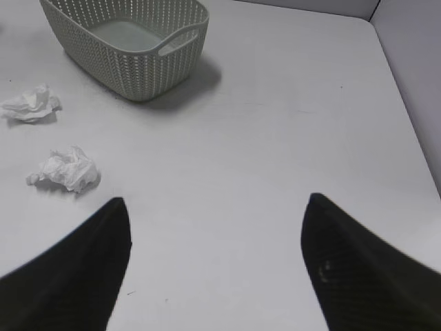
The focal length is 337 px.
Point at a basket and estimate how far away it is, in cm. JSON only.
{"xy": [131, 59], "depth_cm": 37.2}
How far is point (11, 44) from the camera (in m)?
0.493
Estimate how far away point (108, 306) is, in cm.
10.0
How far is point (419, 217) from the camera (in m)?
0.378
